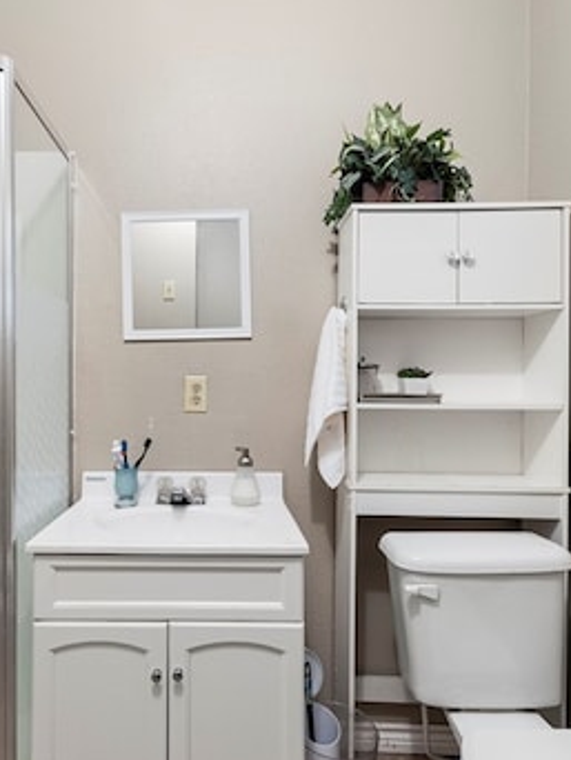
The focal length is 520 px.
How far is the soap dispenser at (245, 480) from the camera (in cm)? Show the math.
Edge pixels: (245, 446), (245, 506)
Actual size ~ 19.4 cm
Size in the image = 506 - 446 = 60 px
Depth = focal length * actual size / size in the image = 520 * 19.4 / 60 = 168.1 cm
